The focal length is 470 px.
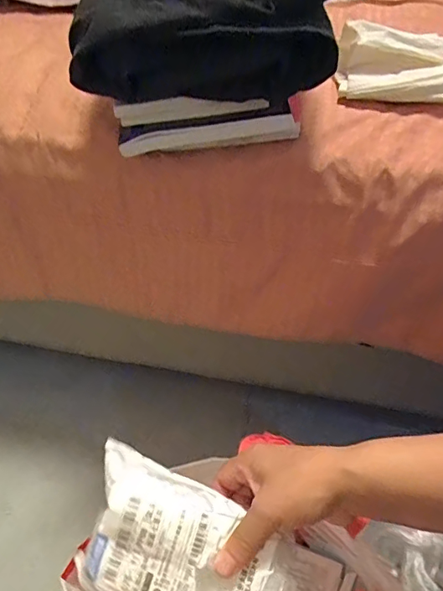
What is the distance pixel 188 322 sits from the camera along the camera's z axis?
0.617 m

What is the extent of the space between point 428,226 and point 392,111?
0.122 metres

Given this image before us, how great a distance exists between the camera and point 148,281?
1.937 feet

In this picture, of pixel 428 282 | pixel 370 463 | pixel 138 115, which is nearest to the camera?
pixel 370 463

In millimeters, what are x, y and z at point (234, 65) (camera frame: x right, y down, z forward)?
(11, -200, 416)

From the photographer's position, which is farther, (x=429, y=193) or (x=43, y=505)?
(x=43, y=505)

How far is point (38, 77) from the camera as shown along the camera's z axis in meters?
0.578

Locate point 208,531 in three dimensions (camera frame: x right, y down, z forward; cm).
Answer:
(-0.9, 17.0, 34.0)

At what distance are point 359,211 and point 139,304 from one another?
0.305m

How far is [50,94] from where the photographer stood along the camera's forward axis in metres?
0.553

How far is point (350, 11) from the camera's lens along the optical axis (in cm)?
77.5

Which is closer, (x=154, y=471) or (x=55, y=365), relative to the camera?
(x=154, y=471)

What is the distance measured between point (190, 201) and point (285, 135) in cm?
11.8

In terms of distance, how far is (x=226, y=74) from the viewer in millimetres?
421

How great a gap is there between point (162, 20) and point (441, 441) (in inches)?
14.81

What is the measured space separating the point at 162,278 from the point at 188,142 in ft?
0.578

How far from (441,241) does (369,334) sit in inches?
5.83

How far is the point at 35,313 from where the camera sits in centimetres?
78.4

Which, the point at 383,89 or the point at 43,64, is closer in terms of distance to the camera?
the point at 383,89

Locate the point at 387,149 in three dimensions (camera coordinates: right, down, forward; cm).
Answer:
(16.1, -14.2, 46.5)

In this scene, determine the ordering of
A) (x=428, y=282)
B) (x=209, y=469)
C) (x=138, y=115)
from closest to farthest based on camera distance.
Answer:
(x=138, y=115)
(x=428, y=282)
(x=209, y=469)

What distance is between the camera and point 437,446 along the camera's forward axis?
312 mm

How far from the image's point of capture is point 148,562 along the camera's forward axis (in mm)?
337
